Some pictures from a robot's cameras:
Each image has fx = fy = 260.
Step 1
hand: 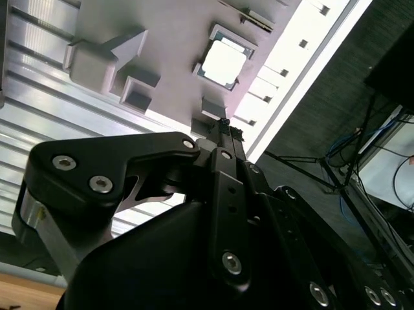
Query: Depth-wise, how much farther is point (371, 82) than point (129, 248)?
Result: about 1082 mm
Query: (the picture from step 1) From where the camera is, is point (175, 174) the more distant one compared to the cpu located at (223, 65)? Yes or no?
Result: no
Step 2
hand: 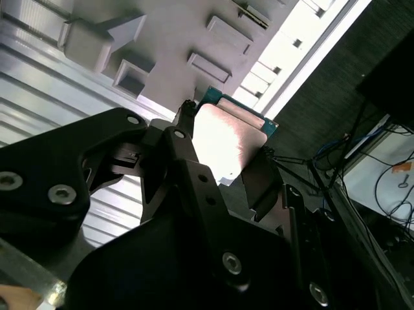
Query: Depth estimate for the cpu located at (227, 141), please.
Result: about 144 mm
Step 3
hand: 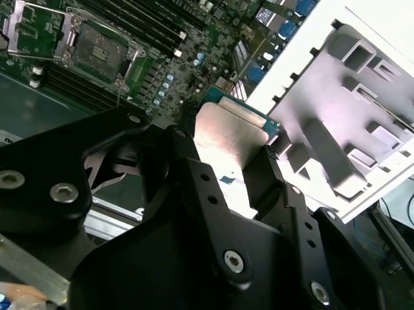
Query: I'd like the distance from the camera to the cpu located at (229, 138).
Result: about 146 mm
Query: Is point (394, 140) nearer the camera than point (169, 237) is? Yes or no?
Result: no
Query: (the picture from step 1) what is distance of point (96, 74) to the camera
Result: about 186 mm
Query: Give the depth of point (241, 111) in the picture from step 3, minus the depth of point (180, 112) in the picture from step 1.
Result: -216 mm
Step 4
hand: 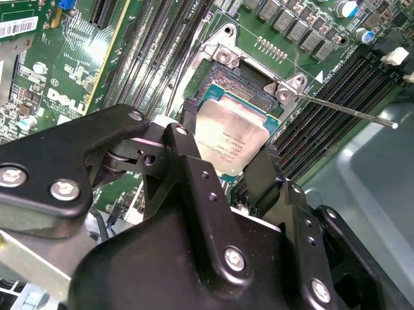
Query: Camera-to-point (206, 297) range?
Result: about 57 mm
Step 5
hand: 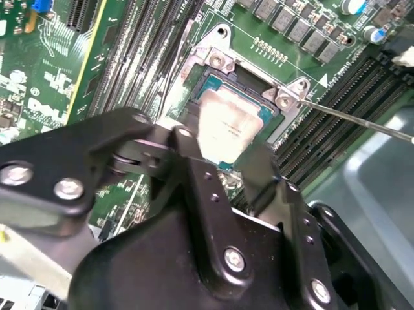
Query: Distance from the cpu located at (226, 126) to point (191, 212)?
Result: about 91 mm
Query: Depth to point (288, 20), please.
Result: about 127 mm
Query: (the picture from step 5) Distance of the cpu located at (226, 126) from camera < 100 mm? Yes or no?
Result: no
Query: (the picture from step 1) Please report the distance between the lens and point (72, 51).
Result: about 278 mm
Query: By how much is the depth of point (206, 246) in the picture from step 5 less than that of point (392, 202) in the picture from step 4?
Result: 84 mm
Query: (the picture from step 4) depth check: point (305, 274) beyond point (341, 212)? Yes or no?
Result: no
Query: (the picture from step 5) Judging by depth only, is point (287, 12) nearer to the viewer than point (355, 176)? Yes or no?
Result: yes
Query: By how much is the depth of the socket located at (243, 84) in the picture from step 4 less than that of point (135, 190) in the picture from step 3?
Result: 147 mm
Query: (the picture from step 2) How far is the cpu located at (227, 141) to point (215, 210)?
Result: about 74 mm
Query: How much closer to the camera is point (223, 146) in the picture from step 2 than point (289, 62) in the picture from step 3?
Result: 39 mm
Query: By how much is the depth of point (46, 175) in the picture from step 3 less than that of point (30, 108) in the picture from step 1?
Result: 291 mm
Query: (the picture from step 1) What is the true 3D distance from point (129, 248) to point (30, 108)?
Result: about 382 mm
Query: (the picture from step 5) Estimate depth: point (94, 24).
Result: about 138 mm
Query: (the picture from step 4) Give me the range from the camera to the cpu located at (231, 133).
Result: about 144 mm
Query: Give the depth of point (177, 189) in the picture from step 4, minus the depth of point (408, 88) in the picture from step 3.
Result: -271 mm
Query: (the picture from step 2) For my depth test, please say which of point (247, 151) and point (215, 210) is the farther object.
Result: point (247, 151)
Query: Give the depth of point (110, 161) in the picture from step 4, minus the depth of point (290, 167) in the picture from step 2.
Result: -1233 mm
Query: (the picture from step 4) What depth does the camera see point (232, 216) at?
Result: about 75 mm
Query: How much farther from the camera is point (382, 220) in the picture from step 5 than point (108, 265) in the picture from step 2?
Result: 85 mm
